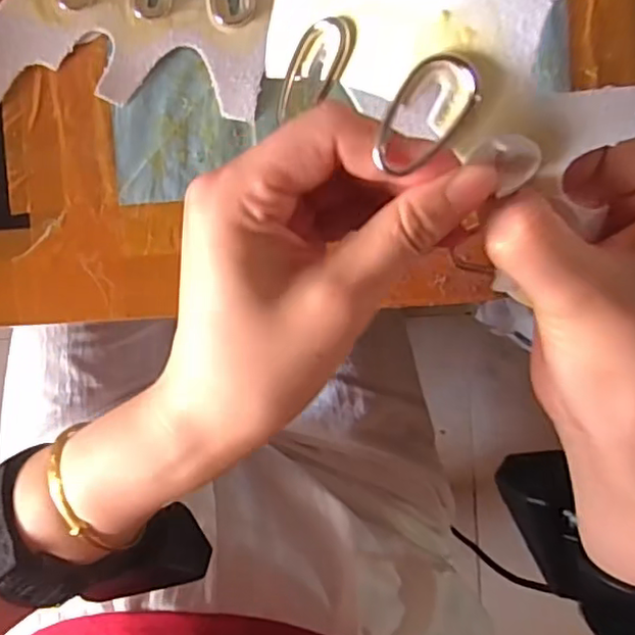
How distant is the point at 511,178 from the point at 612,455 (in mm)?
99

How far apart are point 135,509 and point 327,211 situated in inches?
4.98

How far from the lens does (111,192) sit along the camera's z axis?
27.7 cm

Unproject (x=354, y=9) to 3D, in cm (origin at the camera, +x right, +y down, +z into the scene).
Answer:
(0.9, -8.9, 19.1)

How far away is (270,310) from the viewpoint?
0.187 m

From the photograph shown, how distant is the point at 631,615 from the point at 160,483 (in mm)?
182

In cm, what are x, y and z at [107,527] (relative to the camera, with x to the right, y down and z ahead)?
(-7.9, 7.9, 22.1)

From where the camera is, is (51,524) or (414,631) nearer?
(51,524)

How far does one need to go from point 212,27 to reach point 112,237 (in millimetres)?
104

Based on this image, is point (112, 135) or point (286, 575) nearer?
point (112, 135)

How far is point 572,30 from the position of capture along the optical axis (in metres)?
0.303

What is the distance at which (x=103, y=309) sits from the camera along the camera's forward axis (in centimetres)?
27.5

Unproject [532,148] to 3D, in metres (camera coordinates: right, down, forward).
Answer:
(0.060, -0.049, 0.199)

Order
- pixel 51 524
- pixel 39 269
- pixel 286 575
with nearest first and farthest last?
pixel 51 524 < pixel 39 269 < pixel 286 575

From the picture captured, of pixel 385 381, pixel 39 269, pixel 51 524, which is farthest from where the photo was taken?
pixel 385 381

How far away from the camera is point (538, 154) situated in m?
0.200

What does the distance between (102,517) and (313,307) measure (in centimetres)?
11.4

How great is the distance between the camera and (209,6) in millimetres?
281

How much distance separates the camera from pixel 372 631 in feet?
1.261

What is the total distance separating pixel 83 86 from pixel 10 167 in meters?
0.050

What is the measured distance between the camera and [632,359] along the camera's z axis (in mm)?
208

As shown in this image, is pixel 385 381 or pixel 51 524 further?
pixel 385 381

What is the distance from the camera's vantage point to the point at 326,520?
0.403m
